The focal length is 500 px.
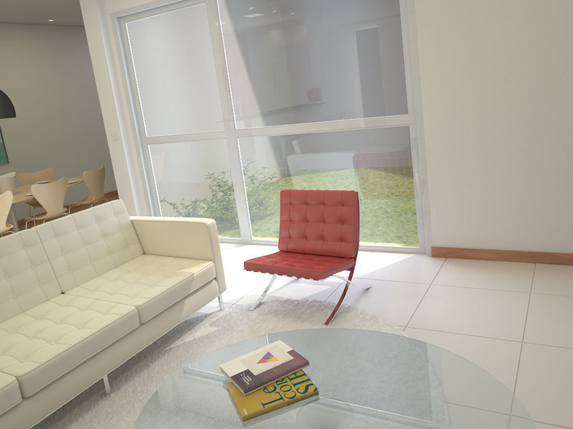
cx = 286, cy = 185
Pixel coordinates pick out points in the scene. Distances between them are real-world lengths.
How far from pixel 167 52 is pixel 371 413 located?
14.9 feet

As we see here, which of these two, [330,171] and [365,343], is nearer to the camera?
[365,343]

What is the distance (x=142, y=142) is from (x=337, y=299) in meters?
3.27

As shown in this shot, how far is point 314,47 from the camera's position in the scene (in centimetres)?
457

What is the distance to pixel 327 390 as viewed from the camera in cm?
205

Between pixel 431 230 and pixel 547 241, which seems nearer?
pixel 547 241

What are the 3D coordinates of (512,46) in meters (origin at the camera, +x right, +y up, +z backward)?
(1.70, 1.05, -3.73)

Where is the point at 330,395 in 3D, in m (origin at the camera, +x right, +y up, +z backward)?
(0.18, -0.85, -2.01)

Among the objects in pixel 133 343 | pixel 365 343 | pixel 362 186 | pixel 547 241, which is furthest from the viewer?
pixel 362 186

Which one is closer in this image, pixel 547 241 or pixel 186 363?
pixel 186 363

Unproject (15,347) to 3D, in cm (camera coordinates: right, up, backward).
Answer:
(-149, -89, -272)

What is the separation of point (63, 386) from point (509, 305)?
111 inches

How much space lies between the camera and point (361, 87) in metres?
4.45

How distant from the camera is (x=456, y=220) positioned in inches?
167

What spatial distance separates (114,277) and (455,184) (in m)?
2.83

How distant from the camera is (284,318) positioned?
3608 millimetres

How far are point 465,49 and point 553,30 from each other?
61 cm

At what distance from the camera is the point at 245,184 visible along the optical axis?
5.32 m

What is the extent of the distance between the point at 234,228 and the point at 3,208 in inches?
103

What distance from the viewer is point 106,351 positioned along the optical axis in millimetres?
2871

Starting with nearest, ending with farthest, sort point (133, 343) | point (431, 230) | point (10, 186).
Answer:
point (133, 343)
point (431, 230)
point (10, 186)

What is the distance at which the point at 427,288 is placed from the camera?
3.80 metres

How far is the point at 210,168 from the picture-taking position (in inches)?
217
